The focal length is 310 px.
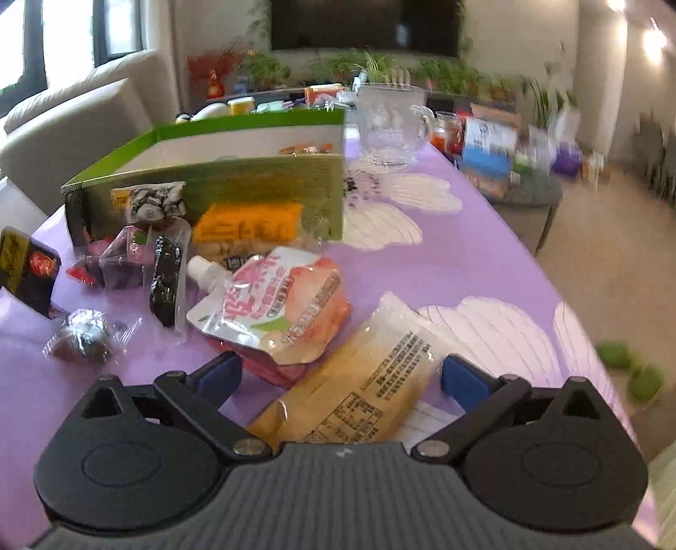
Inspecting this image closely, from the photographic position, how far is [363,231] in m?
0.245

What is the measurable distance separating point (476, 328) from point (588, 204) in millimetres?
2286

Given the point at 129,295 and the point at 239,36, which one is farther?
the point at 239,36

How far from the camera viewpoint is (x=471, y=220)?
0.265 meters

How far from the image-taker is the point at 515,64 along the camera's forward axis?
6.637 feet

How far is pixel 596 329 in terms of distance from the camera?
32.12 inches

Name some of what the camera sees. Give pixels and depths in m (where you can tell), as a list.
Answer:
- patterned packet (152,203): 0.187 m
- long yellow packet (363,381): 0.133 m
- glass jug (389,123)
- pink pouch (279,305): 0.148 m
- orange packet (245,229): 0.186 m

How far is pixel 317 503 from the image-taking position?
0.039 metres

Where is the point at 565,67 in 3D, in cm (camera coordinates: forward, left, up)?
(199.3, -228.4, 218.6)

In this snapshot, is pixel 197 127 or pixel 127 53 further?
pixel 127 53

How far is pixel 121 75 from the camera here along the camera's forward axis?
472 mm

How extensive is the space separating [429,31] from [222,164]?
8.945 ft

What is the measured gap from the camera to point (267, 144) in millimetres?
378

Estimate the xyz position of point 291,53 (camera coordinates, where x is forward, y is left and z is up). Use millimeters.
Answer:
(1998, 402, 1822)

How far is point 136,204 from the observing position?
0.183 meters

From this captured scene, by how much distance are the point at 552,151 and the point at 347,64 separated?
5.716 feet

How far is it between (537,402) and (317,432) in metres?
0.084

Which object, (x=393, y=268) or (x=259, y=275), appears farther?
(x=393, y=268)
